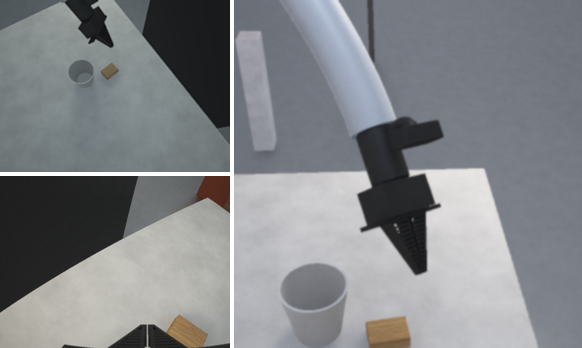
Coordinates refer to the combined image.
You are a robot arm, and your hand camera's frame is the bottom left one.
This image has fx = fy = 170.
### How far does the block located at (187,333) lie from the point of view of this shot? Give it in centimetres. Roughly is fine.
The camera is separated from the block located at (187,333) by 18 cm.

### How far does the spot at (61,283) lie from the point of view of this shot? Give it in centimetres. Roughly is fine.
The camera is separated from the spot at (61,283) by 23 cm.

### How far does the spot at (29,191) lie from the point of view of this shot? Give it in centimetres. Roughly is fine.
The camera is separated from the spot at (29,191) by 43 cm.

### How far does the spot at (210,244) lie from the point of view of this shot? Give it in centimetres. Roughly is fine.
The camera is separated from the spot at (210,244) by 33 cm.

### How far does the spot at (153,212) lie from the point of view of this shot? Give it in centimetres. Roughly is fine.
The camera is separated from the spot at (153,212) by 175 cm.

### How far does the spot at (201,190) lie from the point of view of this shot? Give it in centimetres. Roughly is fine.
The camera is separated from the spot at (201,190) by 220 cm.

